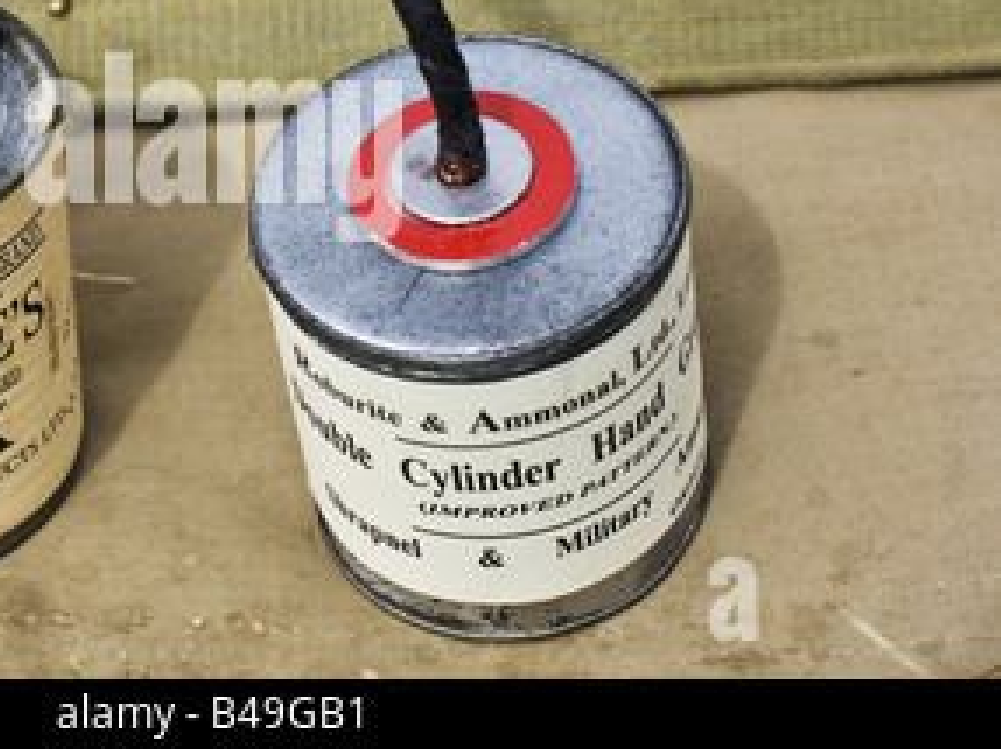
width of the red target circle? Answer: 36 millimetres
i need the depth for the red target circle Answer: 563 millimetres
